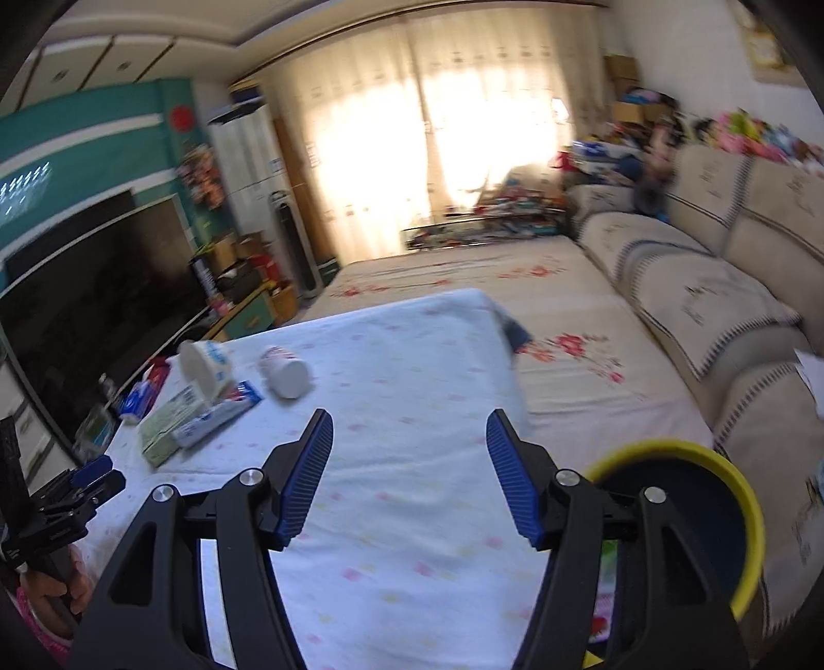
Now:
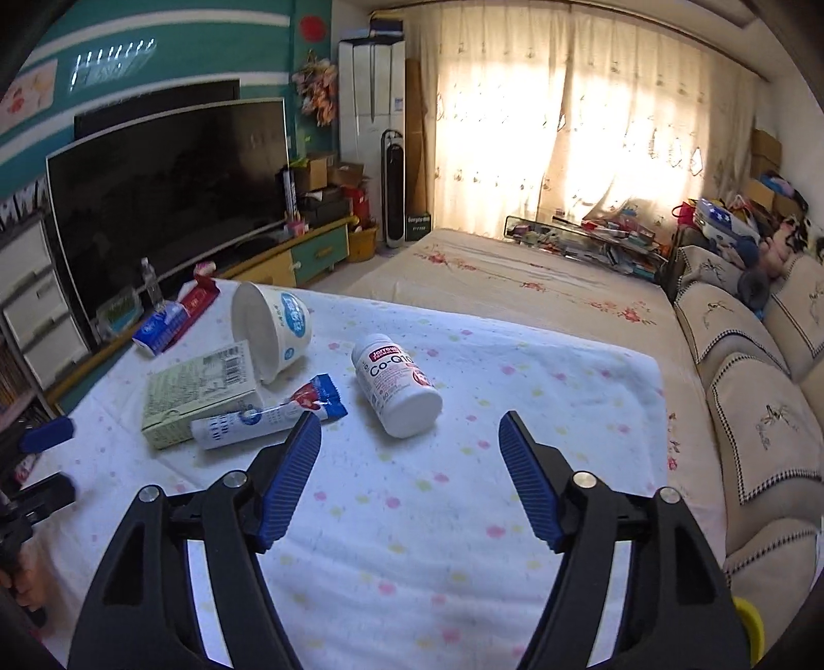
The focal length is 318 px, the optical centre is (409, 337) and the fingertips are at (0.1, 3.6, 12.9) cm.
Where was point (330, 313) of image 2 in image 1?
[249, 347]
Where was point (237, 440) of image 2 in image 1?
[202, 434]
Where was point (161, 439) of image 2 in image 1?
[156, 456]
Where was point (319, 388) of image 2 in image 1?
[242, 389]
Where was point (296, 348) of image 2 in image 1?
[223, 372]
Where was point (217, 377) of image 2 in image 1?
[181, 404]
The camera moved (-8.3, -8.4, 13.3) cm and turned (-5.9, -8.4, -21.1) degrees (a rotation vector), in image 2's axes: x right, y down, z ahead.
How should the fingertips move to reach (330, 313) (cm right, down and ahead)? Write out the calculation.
Same point in image 1: (249, 347)
Lens distortion: too large to triangulate
Estimated depth ≈ 33.5 cm
Right of the camera ≈ -8.5 cm
Down from the camera ≈ -2.6 cm
Offset = (right, down, depth) − fingertips = (-8.5, -2.6, 33.5) − (0.1, 3.6, 12.9) = (-8.6, -6.2, 20.6) cm
Is that point where the fingertips would close? no
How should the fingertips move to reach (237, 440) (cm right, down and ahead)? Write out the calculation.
Same point in image 1: (202, 434)
Lens distortion: too large to triangulate
Estimated depth ≈ 20.8 cm
Right of the camera ≈ -13.1 cm
Down from the camera ≈ 7.9 cm
Offset = (right, down, depth) − fingertips = (-13.1, 7.9, 20.8) − (0.1, 3.6, 12.9) = (-13.2, 4.3, 7.9) cm
Is that point where the fingertips would close? no
